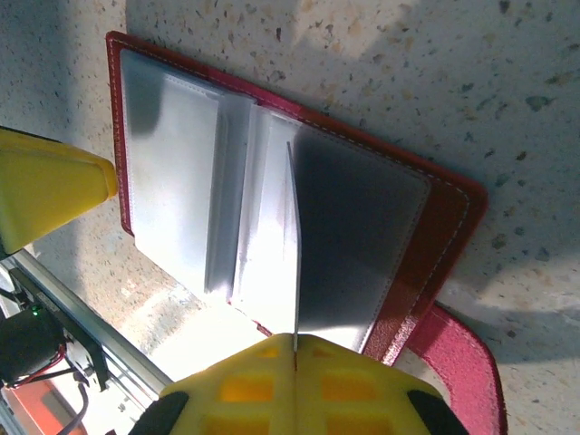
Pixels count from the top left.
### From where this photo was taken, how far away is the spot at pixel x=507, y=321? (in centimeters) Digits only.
9.6

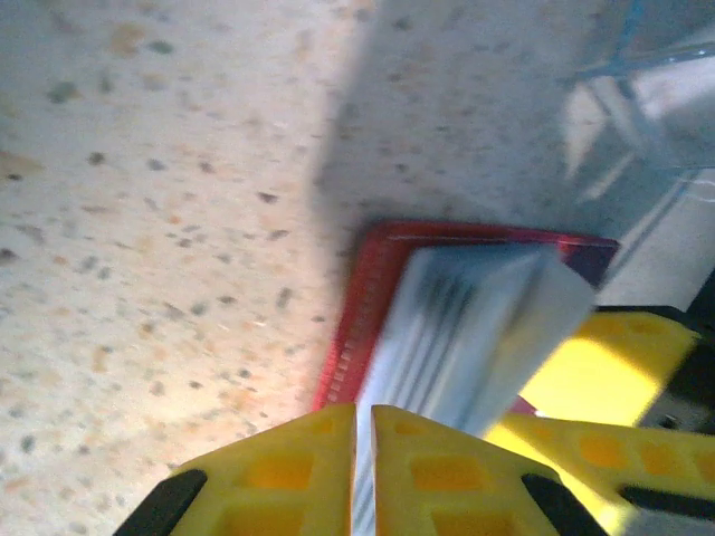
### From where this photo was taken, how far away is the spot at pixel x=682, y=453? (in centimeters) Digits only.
10.1

